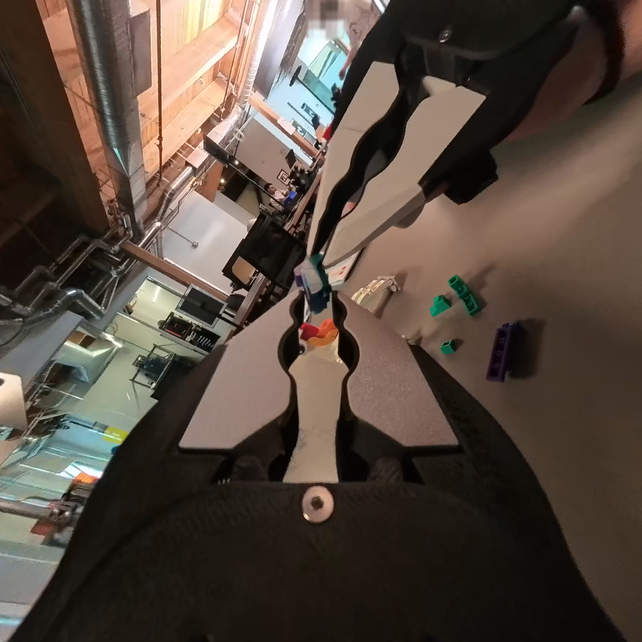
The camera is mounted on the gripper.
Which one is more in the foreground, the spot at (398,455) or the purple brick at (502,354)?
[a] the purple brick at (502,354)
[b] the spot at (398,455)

b

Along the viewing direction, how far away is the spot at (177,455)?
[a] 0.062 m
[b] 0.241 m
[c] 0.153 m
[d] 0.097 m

a

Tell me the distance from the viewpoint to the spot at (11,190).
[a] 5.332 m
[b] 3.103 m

b

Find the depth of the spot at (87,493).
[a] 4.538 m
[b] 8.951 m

a

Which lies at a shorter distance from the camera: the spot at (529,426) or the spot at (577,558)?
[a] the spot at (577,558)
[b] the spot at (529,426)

a

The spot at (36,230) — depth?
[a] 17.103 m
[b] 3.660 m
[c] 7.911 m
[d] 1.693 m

b

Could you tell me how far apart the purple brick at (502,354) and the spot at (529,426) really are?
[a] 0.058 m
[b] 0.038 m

b

